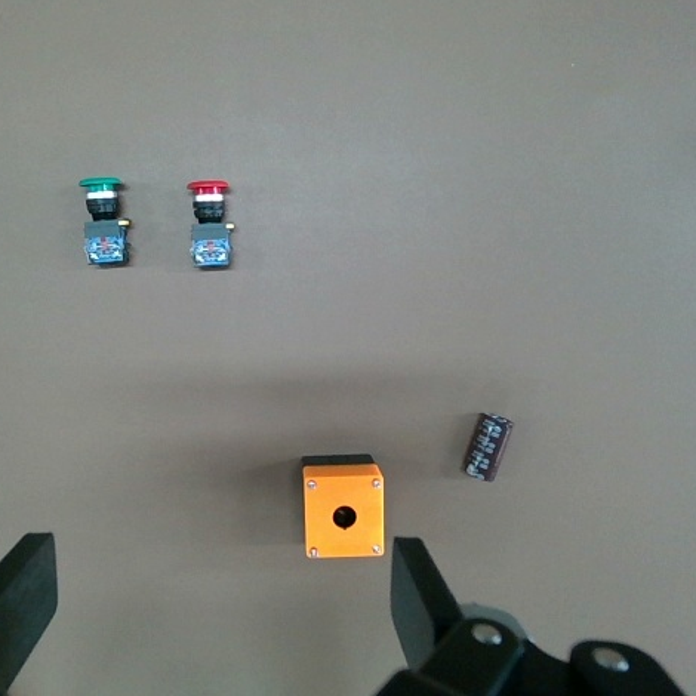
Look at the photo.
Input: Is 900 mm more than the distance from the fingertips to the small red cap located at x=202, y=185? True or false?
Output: true
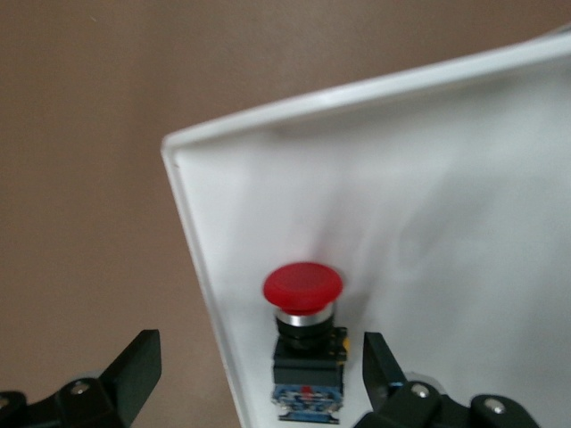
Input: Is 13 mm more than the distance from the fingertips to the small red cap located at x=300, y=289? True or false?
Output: false
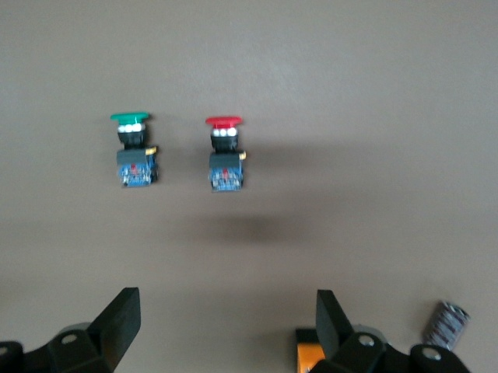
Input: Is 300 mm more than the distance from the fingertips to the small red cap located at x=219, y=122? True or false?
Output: true
